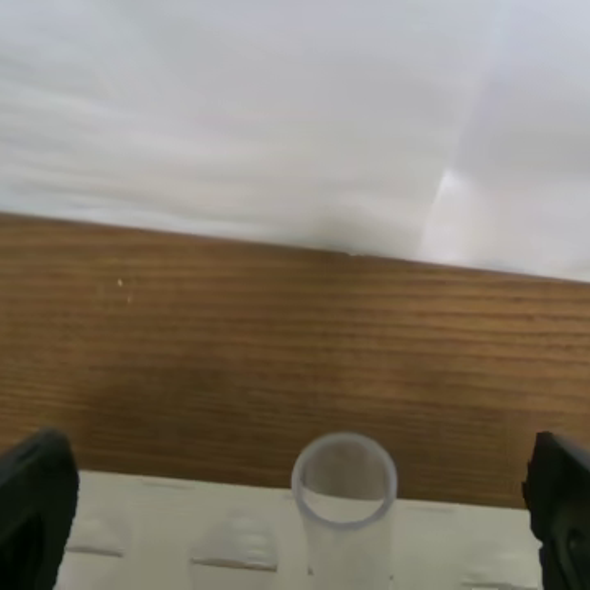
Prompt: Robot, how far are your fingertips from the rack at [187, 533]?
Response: around 12.5 centimetres

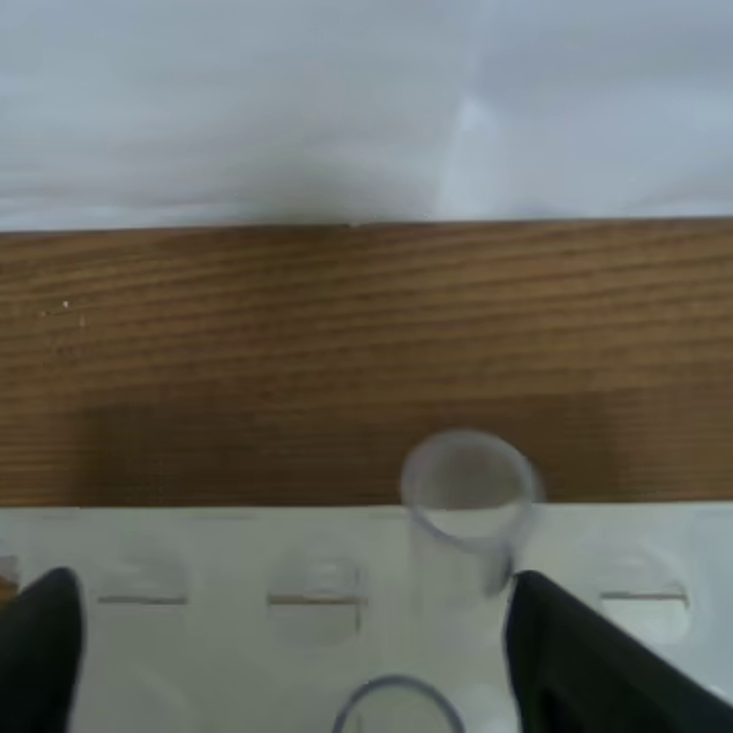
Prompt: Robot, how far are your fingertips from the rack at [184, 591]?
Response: around 2.5 centimetres

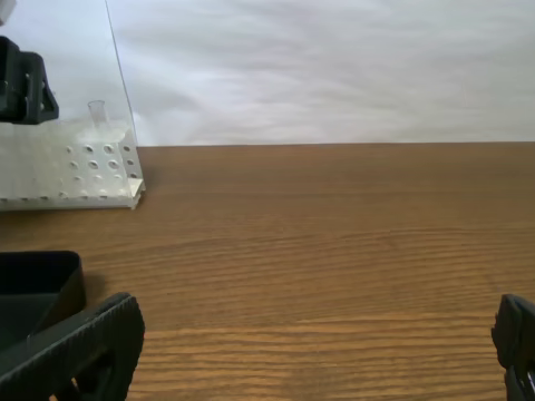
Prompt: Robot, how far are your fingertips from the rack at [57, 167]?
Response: around 42.8 centimetres

